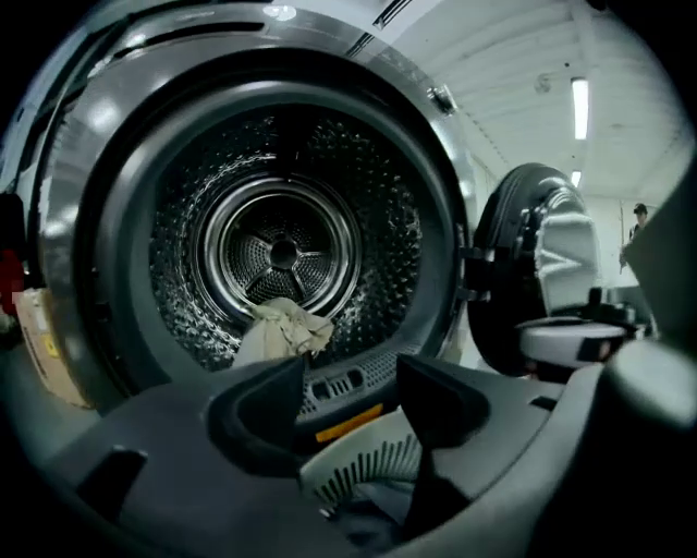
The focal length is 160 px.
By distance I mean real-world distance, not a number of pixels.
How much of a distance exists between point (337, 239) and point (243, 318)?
44.2cm

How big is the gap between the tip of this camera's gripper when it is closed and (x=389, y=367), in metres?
0.155

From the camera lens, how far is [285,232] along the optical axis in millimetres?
544

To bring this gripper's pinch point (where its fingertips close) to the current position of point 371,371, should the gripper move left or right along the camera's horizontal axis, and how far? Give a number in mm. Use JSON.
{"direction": "right", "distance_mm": 26}

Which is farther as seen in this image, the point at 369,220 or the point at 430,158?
the point at 369,220

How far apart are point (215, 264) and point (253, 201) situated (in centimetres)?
23.7

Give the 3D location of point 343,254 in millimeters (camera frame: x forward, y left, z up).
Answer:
(639, 20, 92)

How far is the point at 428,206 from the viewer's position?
22.2cm

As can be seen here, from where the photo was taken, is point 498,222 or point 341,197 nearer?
point 498,222

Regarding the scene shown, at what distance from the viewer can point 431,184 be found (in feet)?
0.634

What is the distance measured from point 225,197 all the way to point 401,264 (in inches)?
22.49

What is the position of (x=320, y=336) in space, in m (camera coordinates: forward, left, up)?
(0.406, 0.072, -0.150)

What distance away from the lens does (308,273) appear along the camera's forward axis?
1.982 feet

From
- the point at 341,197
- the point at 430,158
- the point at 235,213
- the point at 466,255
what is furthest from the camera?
the point at 341,197

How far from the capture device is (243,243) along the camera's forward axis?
48.2 cm

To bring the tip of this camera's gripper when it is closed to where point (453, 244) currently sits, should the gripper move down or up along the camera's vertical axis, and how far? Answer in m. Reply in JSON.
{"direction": "up", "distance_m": 0.106}

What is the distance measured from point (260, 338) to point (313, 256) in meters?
0.383

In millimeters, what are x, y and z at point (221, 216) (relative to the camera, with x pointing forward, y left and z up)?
(413, 390, 189)

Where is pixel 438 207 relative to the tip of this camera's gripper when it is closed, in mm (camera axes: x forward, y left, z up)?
(97, -120, 154)

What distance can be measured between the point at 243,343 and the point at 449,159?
44.7 centimetres

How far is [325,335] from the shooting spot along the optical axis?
0.409 metres

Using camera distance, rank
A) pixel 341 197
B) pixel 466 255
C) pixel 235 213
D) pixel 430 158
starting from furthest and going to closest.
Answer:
pixel 341 197
pixel 235 213
pixel 466 255
pixel 430 158

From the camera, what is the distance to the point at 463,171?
210mm

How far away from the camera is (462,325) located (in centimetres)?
26.7

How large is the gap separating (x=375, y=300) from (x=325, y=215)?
14.22 inches

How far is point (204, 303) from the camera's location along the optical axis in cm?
40.2

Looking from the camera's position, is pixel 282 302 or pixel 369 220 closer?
pixel 282 302
